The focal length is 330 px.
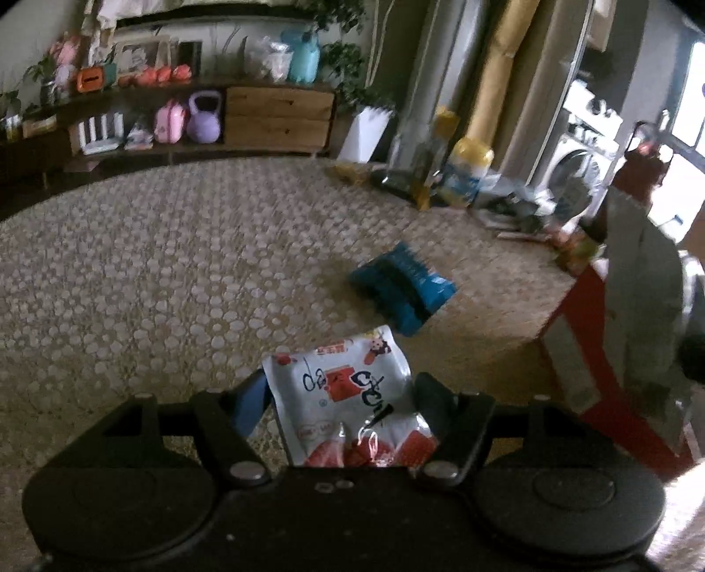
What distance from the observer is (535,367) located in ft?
0.956

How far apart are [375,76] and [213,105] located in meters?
0.832

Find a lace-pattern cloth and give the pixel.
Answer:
[176, 264]

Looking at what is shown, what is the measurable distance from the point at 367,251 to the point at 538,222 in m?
0.365

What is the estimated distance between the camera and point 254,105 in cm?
127.4

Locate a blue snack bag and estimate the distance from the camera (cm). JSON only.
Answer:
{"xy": [401, 291], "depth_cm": 30.5}

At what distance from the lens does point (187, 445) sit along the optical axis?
0.180 meters

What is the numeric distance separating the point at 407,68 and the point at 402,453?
1.857 meters

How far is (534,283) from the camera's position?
1.337 feet

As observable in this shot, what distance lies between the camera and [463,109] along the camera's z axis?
136.5cm

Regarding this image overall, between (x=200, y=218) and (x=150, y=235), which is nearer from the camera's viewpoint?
(x=150, y=235)

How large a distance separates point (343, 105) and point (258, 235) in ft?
4.361

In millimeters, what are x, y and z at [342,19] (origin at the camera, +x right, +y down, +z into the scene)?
(-20, -1351, 1155)

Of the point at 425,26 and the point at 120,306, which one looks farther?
the point at 425,26

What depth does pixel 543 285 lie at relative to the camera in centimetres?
40.8

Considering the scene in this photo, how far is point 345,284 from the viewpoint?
1.069 ft

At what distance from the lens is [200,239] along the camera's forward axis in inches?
13.19

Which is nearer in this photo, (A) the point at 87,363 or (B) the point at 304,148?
(A) the point at 87,363

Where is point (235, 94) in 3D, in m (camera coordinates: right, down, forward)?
(-0.496, -0.923, 1.212)
